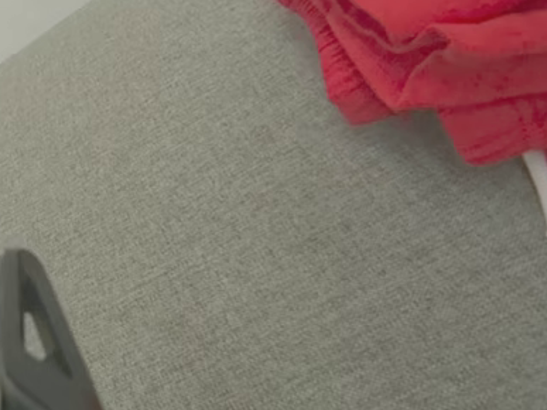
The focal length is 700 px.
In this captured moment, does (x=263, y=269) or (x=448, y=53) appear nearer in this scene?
(x=448, y=53)

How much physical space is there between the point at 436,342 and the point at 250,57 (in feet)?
0.485

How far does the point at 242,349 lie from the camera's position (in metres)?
0.201

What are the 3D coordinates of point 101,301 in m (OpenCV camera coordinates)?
(-0.055, 0.032, 0.229)

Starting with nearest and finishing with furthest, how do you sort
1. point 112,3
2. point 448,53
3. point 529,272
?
point 448,53 < point 529,272 < point 112,3

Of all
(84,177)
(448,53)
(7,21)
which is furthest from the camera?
(7,21)

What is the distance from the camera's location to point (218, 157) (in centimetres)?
25.7

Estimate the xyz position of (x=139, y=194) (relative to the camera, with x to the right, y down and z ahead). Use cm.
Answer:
(-4.8, -0.5, 26.0)

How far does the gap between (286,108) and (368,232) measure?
0.068 meters

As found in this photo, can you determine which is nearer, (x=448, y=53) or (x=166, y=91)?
(x=448, y=53)

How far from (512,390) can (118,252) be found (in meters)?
0.126

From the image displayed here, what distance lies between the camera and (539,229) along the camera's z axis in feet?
0.651

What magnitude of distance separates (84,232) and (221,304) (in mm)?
72

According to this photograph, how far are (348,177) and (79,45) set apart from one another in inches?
8.33

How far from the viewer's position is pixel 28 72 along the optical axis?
38.7 cm

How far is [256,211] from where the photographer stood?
0.233 meters

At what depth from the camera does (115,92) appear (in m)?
0.319

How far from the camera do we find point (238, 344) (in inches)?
7.98

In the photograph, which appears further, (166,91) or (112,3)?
(112,3)

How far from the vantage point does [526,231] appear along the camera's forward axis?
199mm

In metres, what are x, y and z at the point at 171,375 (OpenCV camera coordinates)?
(-0.028, 0.049, 0.202)

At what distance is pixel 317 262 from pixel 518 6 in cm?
7.9

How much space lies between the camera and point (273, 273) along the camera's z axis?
0.215 m
